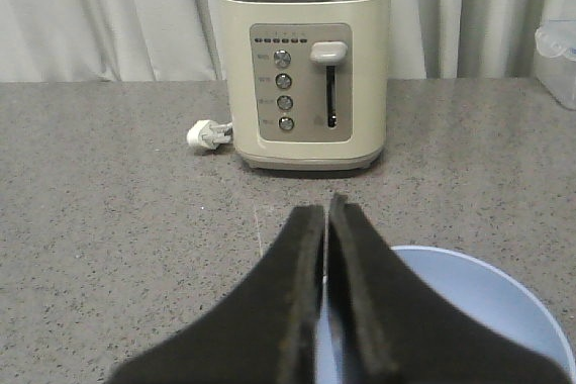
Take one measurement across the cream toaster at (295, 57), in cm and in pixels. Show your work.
Actual span: about 14.4 cm
Opposite edges: (220, 57), (387, 57)
Span in the image = 387 - 220 = 167 px
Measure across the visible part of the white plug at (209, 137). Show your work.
Actual span: about 2.9 cm
Opposite edges: (209, 120), (209, 149)
Span in the image = 149 - 120 = 29 px
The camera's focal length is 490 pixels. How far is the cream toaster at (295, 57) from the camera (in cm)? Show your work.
Distance = focal length * actual span / span in the image = 490 * 14.4 / 167 = 42.3 cm
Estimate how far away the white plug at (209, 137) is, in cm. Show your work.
Distance = focal length * actual span / span in the image = 490 * 2.9 / 29 = 49.0 cm
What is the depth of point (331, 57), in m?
0.390
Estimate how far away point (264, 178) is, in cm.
47.7
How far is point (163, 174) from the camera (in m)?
0.489
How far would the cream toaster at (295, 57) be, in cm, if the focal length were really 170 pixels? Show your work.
Distance = focal length * actual span / span in the image = 170 * 14.4 / 167 = 14.7 cm
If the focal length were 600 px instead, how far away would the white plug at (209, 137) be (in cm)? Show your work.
Distance = focal length * actual span / span in the image = 600 * 2.9 / 29 = 60.0 cm
